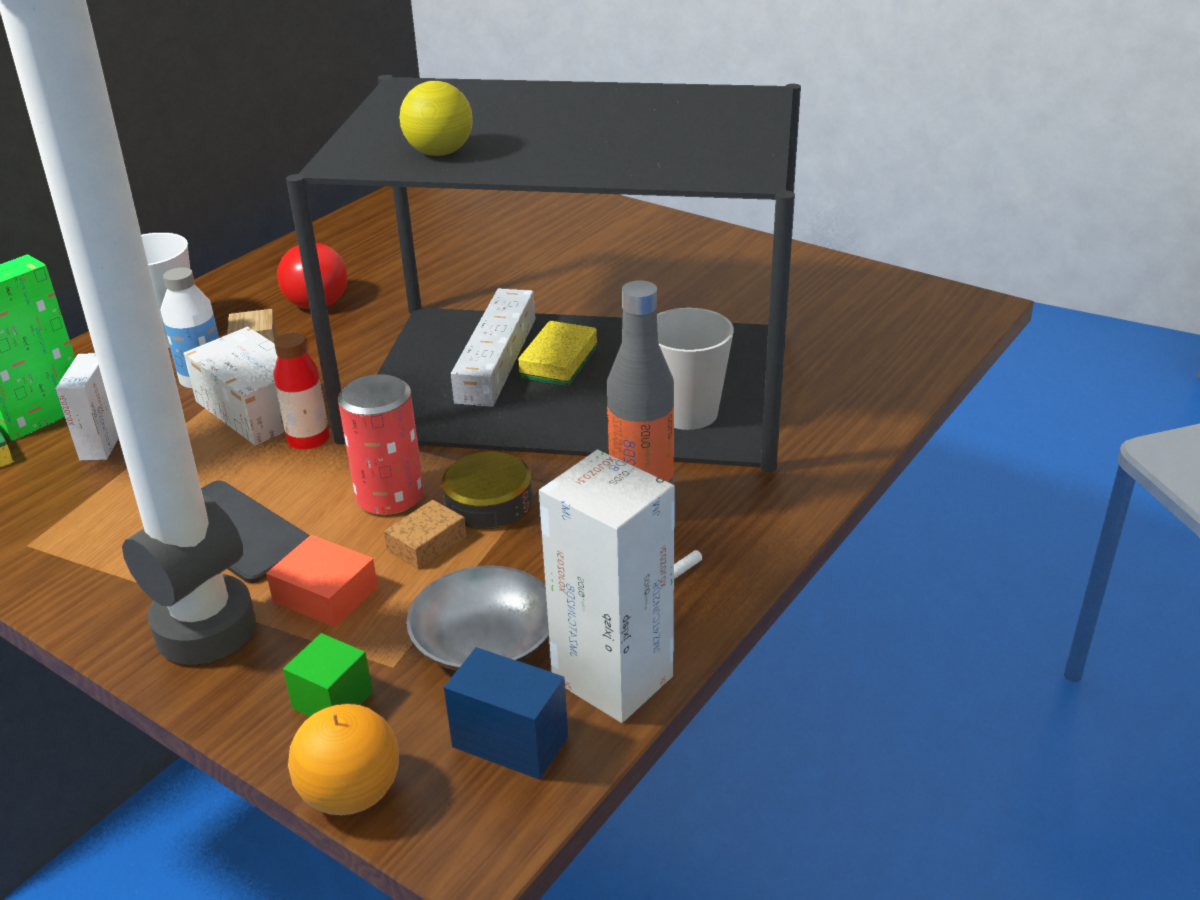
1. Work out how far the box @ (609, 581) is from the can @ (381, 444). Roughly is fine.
Straight line: 1ft.
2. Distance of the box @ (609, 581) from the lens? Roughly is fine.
That's 3ft.
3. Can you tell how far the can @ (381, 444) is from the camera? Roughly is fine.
Maybe 4ft.
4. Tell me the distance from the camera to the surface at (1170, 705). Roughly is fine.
About 7ft.
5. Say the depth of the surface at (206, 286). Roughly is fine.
It's roughly 5ft from the lens.
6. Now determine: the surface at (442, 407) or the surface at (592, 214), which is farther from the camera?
The farther one is the surface at (592, 214).
